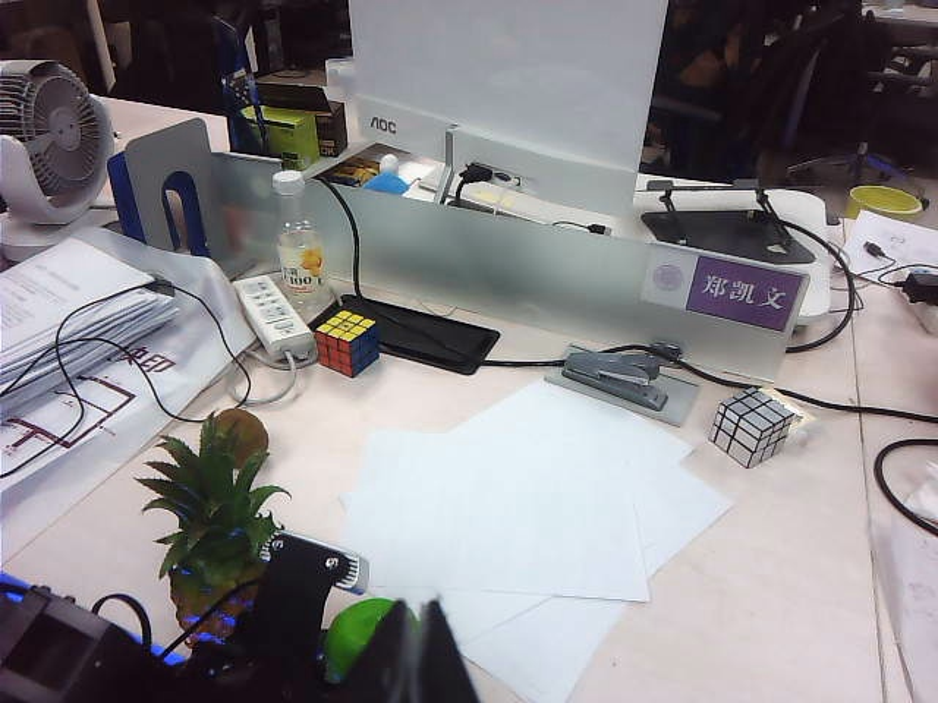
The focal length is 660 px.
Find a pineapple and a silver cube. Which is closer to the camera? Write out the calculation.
Pineapple: at (214, 513), depth ≈ 45.5 cm
Silver cube: at (752, 426), depth ≈ 73.4 cm
Compare the depths: 45.5 < 73.4
Answer: pineapple
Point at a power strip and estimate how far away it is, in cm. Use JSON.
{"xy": [276, 317], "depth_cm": 91.1}
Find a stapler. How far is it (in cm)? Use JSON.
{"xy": [617, 380], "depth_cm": 85.4}
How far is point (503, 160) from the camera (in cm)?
102.9
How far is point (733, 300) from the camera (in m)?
0.836
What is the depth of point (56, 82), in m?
1.006
